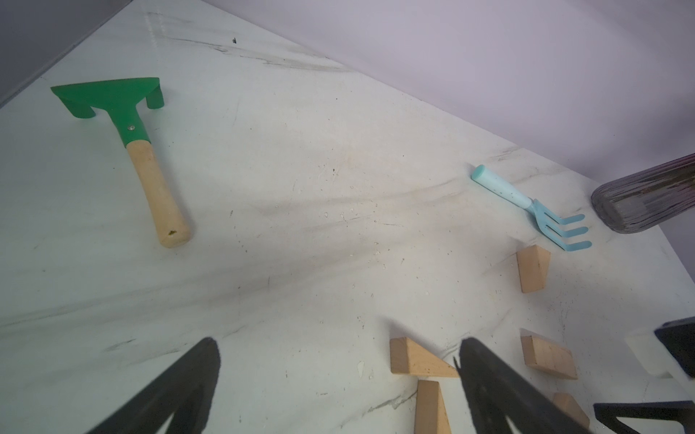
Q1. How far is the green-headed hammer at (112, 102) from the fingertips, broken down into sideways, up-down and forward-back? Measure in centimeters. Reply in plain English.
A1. The move is 19.5 cm to the left, 7.4 cm up and 16.3 cm forward.

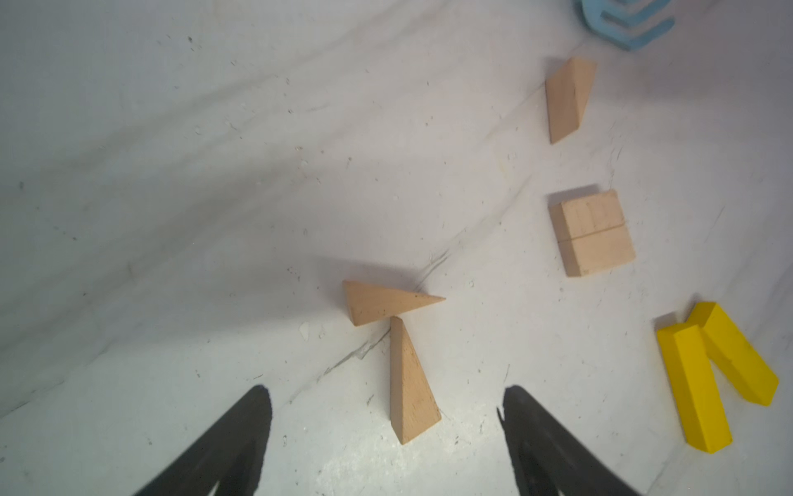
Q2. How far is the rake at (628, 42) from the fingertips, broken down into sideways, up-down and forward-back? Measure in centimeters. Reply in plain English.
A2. The move is 24.2 cm to the right, 13.2 cm up and 27.5 cm forward.

